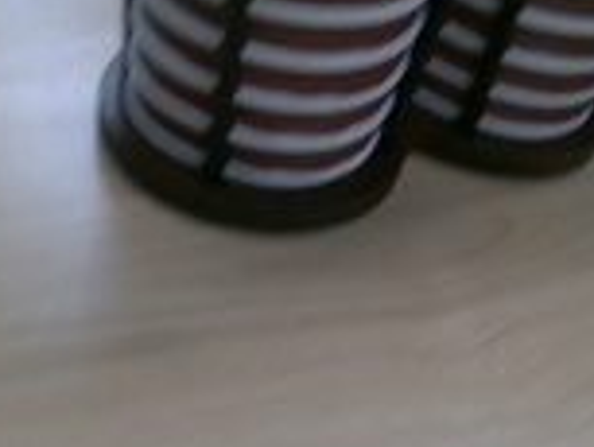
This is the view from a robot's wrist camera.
| the point at (331, 153)/the point at (580, 204) closer to camera | The point at (331, 153) |
| the point at (145, 324) or the point at (300, 207) farther away | The point at (300, 207) |
| the point at (444, 386) distance to camera | 9.3 inches |
| distance camera to the point at (448, 437) | 8.8 inches |
| measured depth of the point at (207, 340) | 9.0 inches |
| the point at (448, 437) to the point at (444, 386) straight line | 0.7 inches |
